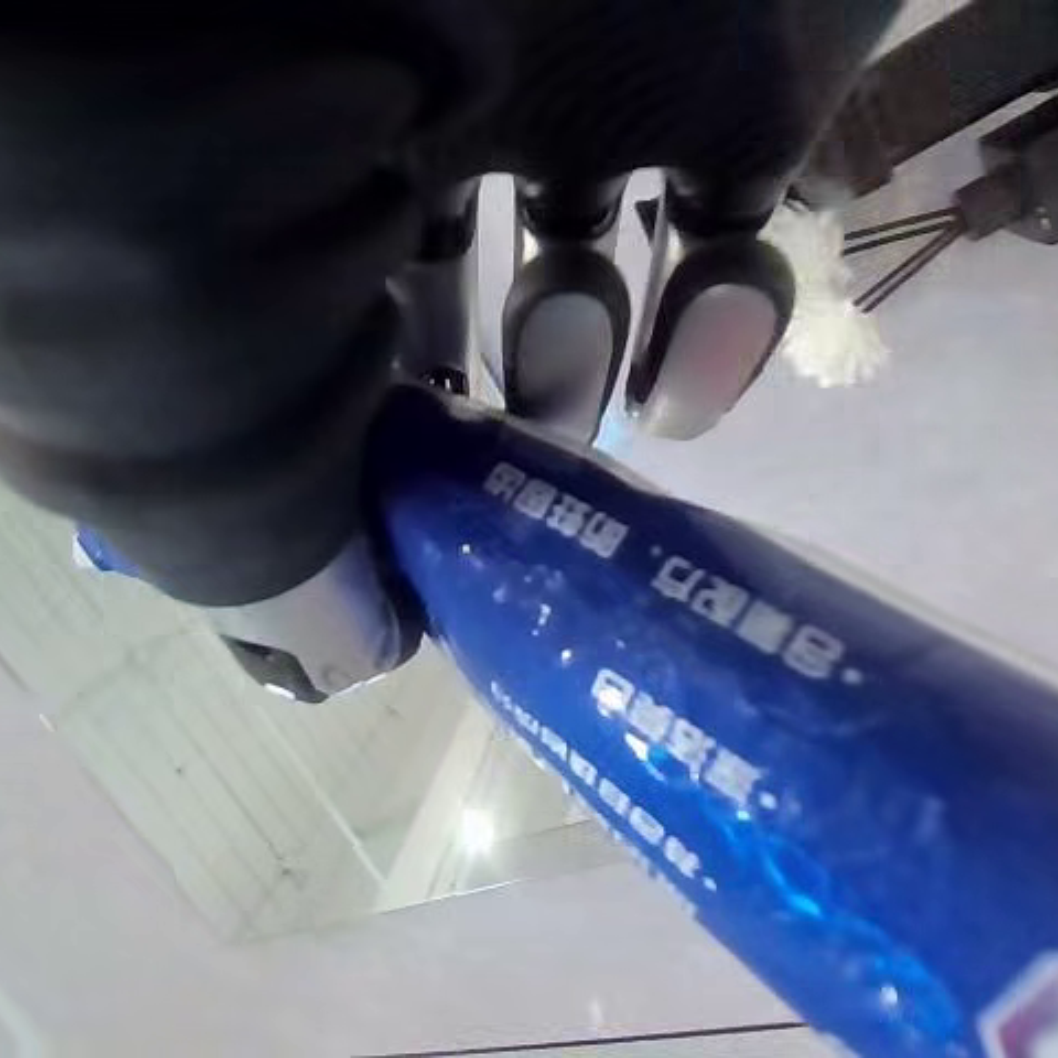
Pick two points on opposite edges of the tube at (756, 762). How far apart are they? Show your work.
Real size: about 3.7 cm
Endpoints: (687, 900), (849, 582)
Size in the image = sqrt((849 - 687)^2 + (900 - 582)^2) = 357 px
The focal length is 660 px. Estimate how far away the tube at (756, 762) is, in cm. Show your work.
Depth = focal length * real size / size in the image = 660 * 3.7 / 357 = 6.8 cm
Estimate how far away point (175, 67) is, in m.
0.044
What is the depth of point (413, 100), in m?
0.056
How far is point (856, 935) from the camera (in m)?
0.057
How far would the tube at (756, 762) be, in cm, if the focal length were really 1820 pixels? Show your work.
Depth = focal length * real size / size in the image = 1820 * 3.7 / 357 = 18.9 cm
